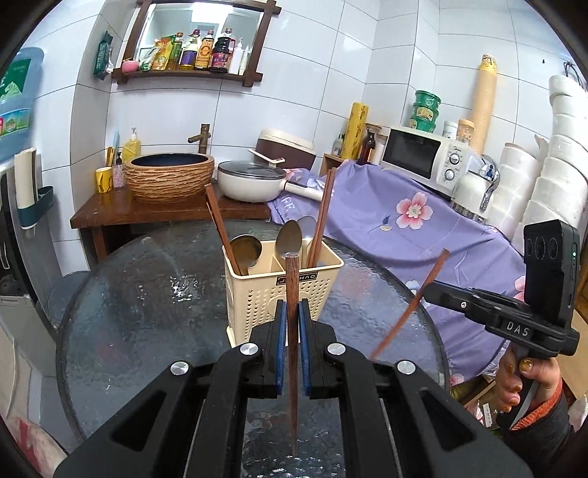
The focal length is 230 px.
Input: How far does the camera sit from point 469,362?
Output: Approx. 0.512 m
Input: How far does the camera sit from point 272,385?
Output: Approx. 0.065 m
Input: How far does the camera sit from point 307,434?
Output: Approx. 0.212 m
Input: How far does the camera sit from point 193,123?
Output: Approx. 0.927 m
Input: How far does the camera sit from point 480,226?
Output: Approx. 0.574 m
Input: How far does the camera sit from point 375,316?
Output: Approx. 0.435 m
